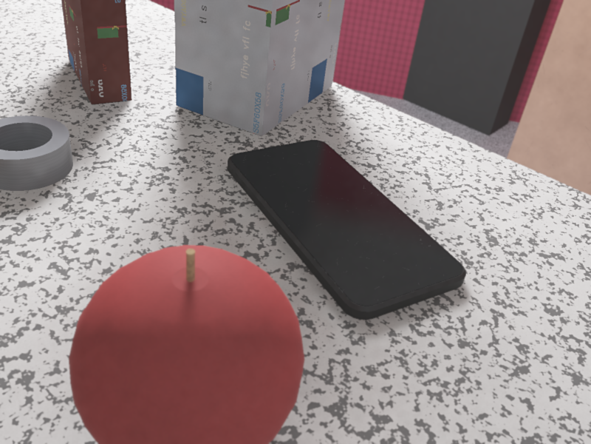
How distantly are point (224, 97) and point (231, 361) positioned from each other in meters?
0.256

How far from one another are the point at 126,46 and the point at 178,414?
11.56 inches

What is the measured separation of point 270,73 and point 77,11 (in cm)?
13.0

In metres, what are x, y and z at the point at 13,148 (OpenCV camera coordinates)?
(-0.160, -0.042, 0.336)

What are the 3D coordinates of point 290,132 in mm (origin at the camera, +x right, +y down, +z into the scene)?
(-3, -60, 395)

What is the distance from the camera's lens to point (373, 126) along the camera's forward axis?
41.5 cm

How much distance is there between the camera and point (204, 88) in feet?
1.276

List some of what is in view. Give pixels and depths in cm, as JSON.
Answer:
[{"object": "phone", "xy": [345, 229], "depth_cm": 29.9}]

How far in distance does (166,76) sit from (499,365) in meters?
0.320

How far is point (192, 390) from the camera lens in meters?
0.155

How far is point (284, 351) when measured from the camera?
17.2 cm

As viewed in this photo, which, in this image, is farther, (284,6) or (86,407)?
(284,6)

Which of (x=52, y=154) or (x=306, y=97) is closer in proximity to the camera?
(x=52, y=154)

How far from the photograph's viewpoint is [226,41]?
36.3 cm

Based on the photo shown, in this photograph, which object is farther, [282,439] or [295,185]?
[295,185]

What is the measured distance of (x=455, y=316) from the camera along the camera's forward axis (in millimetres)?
268

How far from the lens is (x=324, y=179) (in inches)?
13.21

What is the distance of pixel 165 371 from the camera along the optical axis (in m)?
0.155
